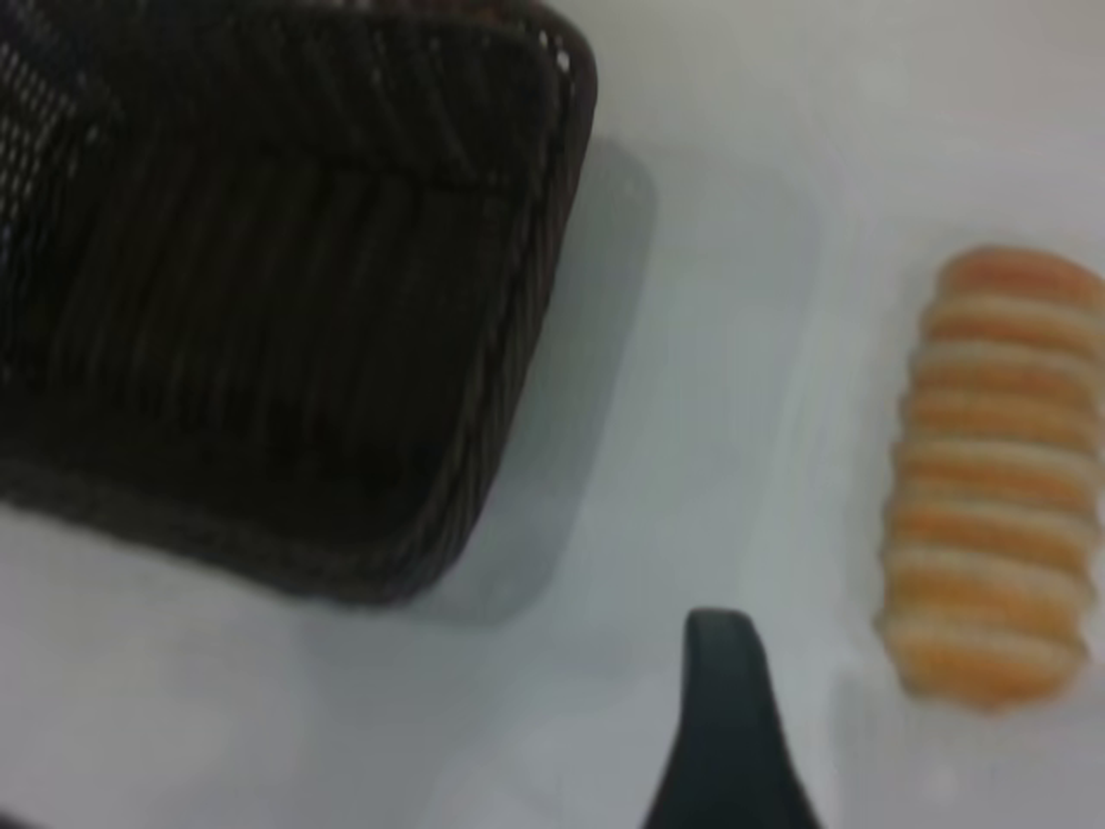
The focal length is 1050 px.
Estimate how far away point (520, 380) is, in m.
0.343
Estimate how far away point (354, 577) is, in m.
0.305
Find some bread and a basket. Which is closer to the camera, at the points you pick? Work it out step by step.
Bread: pixel (953, 413), depth ≈ 33.1 cm
Basket: pixel (285, 215), depth ≈ 45.4 cm
Depths: 33.1 < 45.4
Closer: bread
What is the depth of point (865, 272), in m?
0.391
